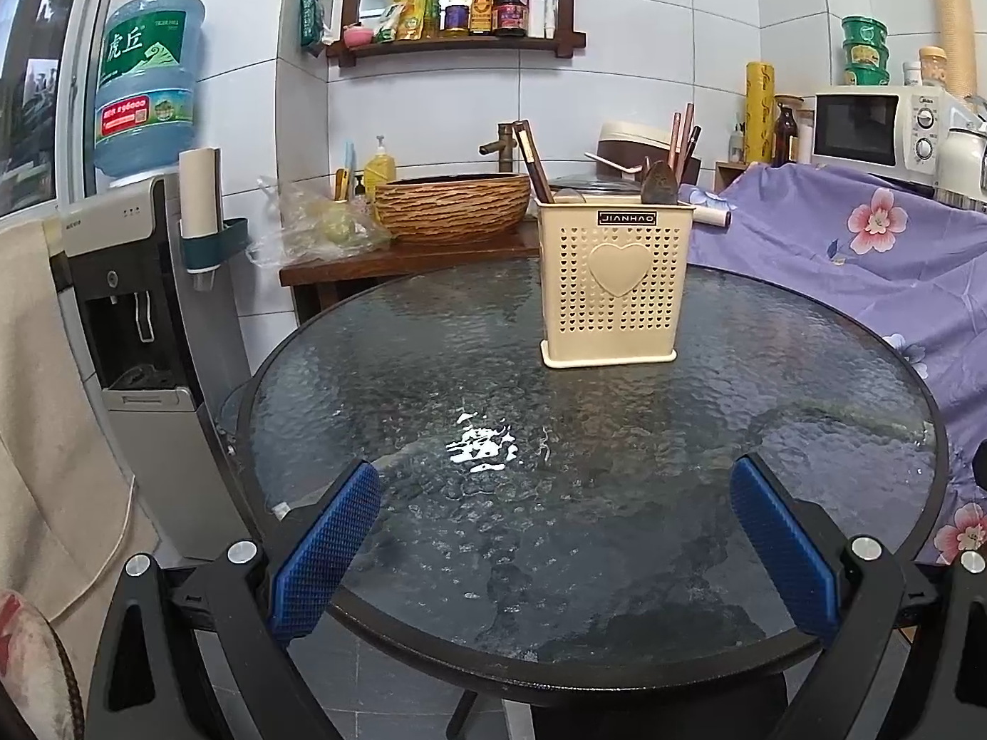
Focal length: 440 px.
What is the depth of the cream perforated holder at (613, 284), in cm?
41.2
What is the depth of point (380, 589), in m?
0.187
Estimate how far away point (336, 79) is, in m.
1.043
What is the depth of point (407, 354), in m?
0.450
